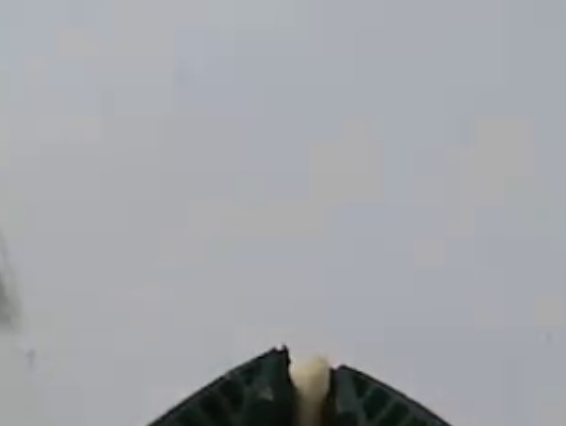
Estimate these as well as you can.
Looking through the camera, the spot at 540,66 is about 0.370 m away.
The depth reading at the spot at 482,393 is 0.442 m.
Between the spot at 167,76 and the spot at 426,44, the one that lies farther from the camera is the spot at 167,76.
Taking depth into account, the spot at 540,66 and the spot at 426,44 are 0.056 m apart.
